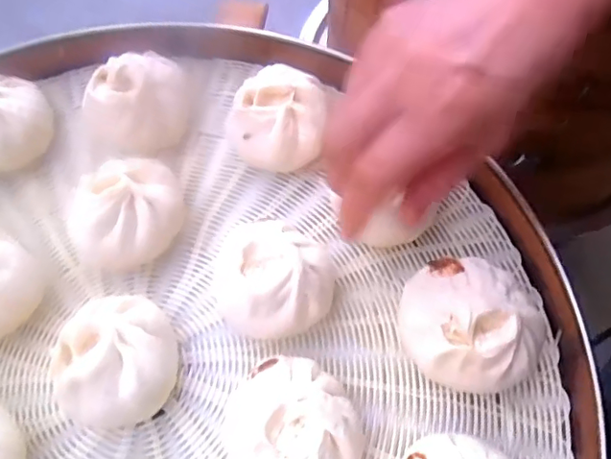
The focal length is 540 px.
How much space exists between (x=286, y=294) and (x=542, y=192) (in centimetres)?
48.5

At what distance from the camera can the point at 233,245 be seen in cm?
31.1

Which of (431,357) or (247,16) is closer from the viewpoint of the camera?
(431,357)

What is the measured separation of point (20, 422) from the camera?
0.300 m

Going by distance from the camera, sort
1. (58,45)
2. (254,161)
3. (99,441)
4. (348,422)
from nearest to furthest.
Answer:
(348,422), (99,441), (254,161), (58,45)

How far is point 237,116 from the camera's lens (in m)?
0.344

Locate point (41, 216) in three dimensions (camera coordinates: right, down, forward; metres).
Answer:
(-0.178, -0.009, 0.368)

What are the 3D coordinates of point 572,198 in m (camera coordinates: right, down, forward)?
(0.334, -0.039, 0.681)

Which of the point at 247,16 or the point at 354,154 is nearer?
the point at 354,154

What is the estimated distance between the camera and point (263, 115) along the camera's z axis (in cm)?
34.0

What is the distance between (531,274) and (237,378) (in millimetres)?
187

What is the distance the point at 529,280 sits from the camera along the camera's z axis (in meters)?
0.332

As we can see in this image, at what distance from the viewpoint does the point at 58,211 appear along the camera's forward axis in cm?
36.9

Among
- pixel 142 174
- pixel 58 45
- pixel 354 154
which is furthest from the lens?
pixel 58 45

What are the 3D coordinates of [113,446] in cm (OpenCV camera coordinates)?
(-10.2, 11.6, 29.0)

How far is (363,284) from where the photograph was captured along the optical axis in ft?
1.091

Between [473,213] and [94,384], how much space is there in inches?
9.66

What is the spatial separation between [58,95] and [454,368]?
0.335 m

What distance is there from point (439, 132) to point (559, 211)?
0.545 m

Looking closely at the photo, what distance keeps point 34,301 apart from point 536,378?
289mm

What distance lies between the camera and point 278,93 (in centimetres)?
34.7

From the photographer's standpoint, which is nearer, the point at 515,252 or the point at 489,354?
the point at 489,354

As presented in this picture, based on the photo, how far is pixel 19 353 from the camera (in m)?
0.316
